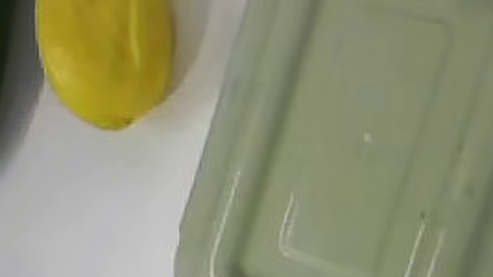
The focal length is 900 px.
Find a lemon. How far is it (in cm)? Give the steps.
Position in the image: (102, 8)
Edges: (37, 32), (172, 32)
Size in the image = 172 - 37 = 135 px
Physical size: about 4.8 cm
Distance = focal length * physical size / size in the image = 900 * 4.8 / 135 = 32.0 cm
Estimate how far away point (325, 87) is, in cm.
25.4
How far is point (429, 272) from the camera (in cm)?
23.7
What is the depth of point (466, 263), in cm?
23.3
